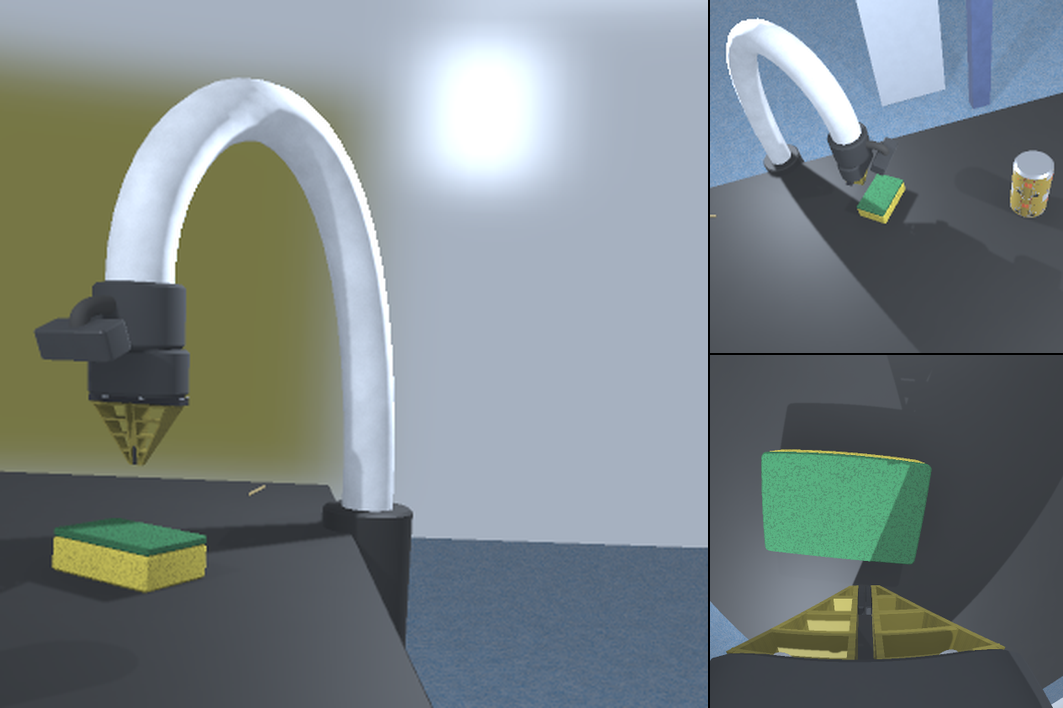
- Would the point at column 808, row 556 be farther from the viewpoint than the sponge at column 844, row 505?
- yes
- Would the point at column 1036, row 511 be farther from the viewpoint than the point at column 927, row 440?
- yes
- Would the point at column 1002, row 423 be farther from the viewpoint than the point at column 869, row 355?
- yes
- Find the distance between the point at column 726, row 501 and the camera. Use cm. Tell me briefly.
- I'd say 15.2 centimetres.
- Depth reading at the point at column 1003, row 355 in cm? Tell me briefly.
- 12.6 centimetres from the camera.
- Estimate the distance that separates the sponge at column 844, row 505 and the point at column 808, row 556. Use cm. Tell me briefly.
- Around 6.7 centimetres.
- I need the actual distance from the point at column 726, row 501 to the point at column 927, row 440, not the on-screen one. Use cm. Tell me briefly.
- Best guess: 15.6 centimetres.
